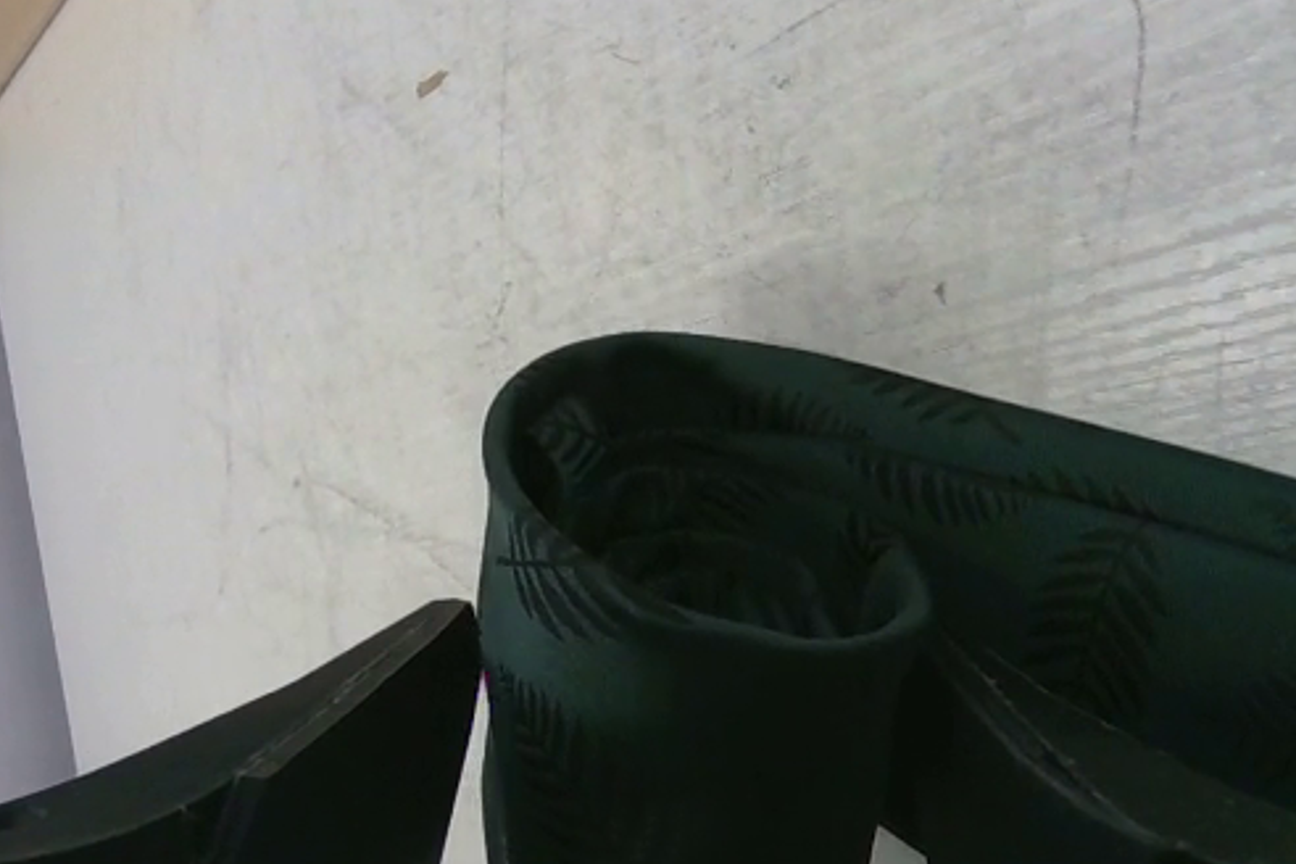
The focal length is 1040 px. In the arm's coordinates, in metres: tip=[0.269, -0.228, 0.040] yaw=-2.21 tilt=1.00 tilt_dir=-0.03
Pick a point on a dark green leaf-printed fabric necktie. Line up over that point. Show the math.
Dark green leaf-printed fabric necktie: pixel (788, 580)
Where the gripper would land: (721, 625)
Offset right in the picture ~ 0.008 m
Offset up in the picture ~ 0.008 m
Picture right, in the arm's axes = (cos(yaw), sin(yaw)) = (cos(-2.21), sin(-2.21)) = (-0.597, -0.803)
Picture up, in the arm's axes = (-sin(yaw), cos(yaw)) = (0.803, -0.597)
Move = offset right * picture right + offset up * picture up = 0.008 * (-0.597, -0.803) + 0.008 * (0.803, -0.597) = (0.002, -0.011) m
Target = tip + move = (0.269, -0.228) + (0.002, -0.011) = (0.271, -0.239) m
Distance to move = sqrt(0.002**2 + (-0.011)**2) = 0.011 m
Lined up before moving (within 0.02 m)? 0.011 < 0.02, so yes
